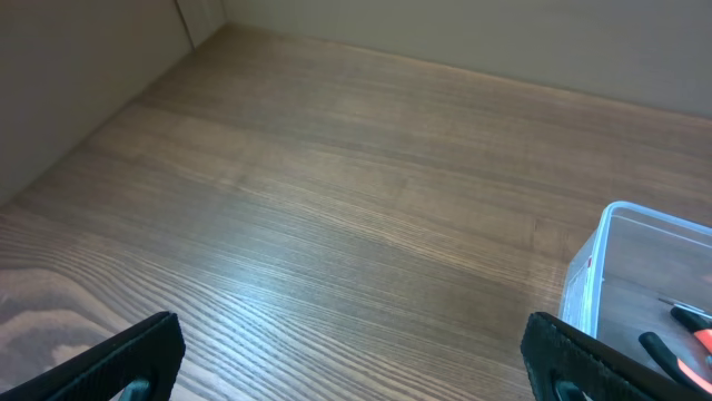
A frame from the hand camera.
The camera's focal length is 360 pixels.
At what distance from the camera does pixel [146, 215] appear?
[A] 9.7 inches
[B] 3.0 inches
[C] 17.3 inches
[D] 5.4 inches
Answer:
C
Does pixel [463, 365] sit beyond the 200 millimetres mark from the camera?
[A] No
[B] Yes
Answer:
B
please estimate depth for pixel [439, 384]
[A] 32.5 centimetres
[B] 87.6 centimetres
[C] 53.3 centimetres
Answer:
A
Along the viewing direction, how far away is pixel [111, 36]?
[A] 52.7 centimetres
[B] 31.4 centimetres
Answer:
A
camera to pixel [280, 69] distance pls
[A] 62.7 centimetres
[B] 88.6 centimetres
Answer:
A
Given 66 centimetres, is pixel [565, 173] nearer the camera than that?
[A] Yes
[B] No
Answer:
A
